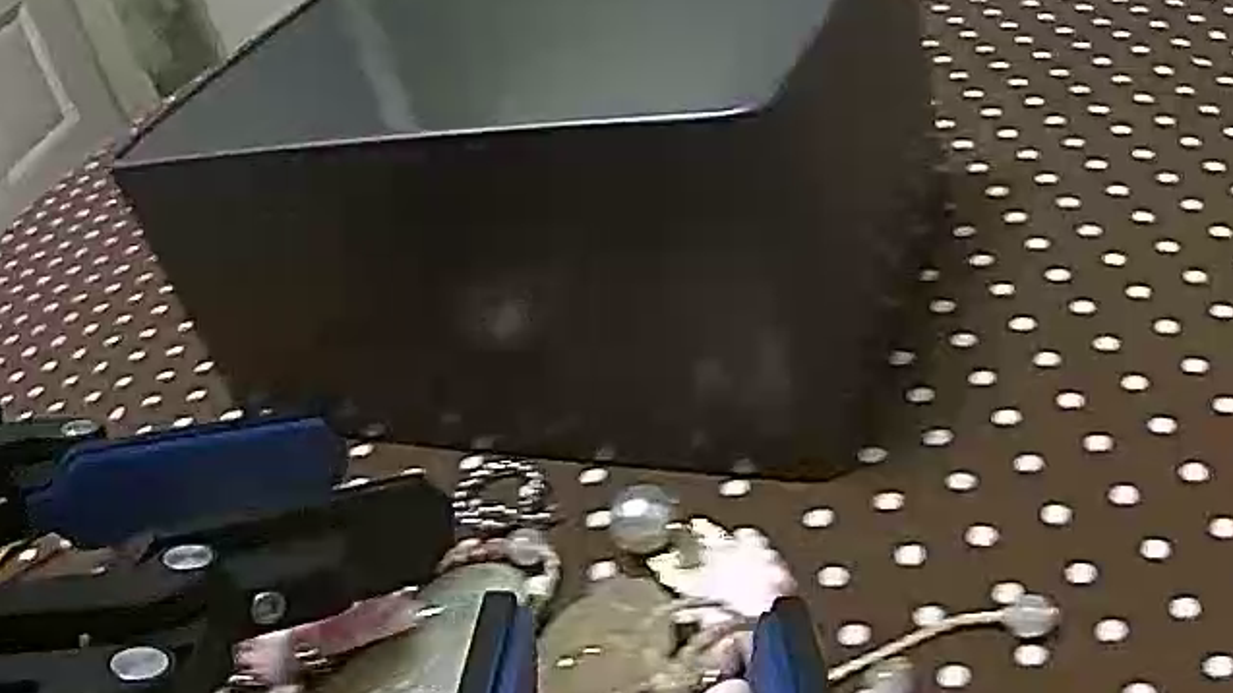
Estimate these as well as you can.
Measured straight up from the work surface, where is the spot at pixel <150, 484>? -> 33 millimeters
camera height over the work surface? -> 138 millimeters
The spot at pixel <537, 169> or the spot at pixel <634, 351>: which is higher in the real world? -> the spot at pixel <537, 169>
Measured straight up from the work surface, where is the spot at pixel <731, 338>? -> 29 millimeters
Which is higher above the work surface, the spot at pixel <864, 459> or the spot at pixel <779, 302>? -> the spot at pixel <779, 302>
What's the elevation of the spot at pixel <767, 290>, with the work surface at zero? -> 38 millimeters
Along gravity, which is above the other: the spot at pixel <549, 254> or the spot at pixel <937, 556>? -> the spot at pixel <549, 254>
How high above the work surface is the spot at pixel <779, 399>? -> 17 millimeters
